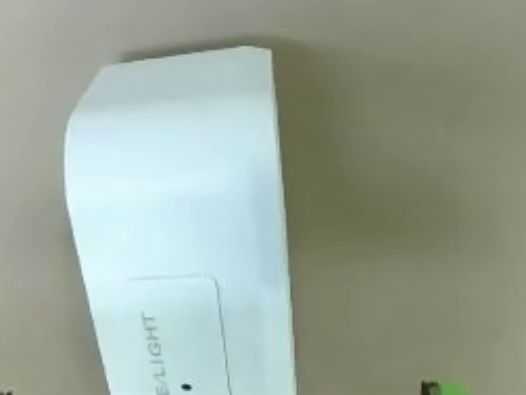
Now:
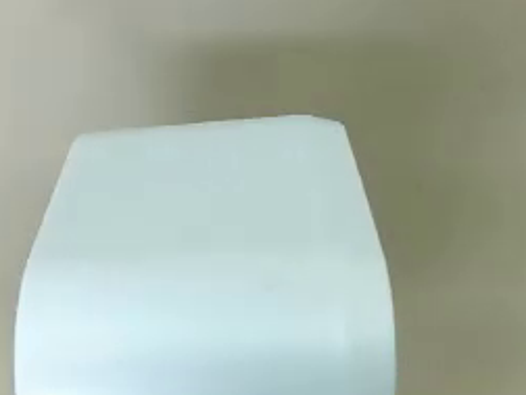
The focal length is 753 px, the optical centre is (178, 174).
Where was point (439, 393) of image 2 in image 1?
[340, 369]
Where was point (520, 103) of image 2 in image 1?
[385, 102]
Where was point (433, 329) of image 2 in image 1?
[328, 306]
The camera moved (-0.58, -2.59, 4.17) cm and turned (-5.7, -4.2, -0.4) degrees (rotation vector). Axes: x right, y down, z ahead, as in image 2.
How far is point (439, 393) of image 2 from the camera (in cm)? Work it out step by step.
In image 1: (340, 369)
Lens distortion: too large to triangulate
Depth by eye ≈ 23.2 cm
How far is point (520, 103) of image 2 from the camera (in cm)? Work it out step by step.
In image 1: (385, 102)
Lens distortion: too large to triangulate
Depth by eye ≈ 17.6 cm
